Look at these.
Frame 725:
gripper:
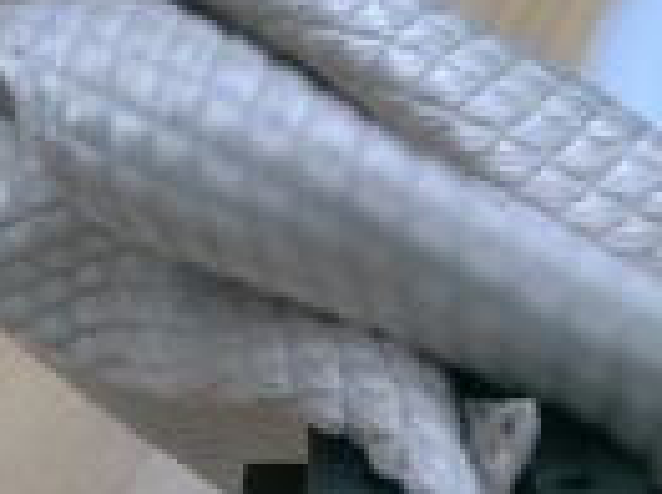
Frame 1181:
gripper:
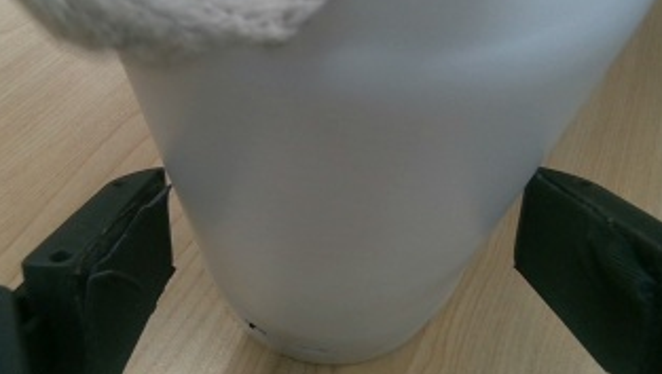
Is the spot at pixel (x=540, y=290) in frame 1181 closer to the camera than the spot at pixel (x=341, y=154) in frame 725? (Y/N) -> N
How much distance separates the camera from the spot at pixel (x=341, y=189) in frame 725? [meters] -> about 0.074 m
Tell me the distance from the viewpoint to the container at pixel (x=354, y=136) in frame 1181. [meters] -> about 0.061 m
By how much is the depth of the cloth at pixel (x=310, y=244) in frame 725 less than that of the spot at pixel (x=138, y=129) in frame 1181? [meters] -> 0.111 m
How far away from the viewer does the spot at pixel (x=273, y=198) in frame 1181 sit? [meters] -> about 0.062 m
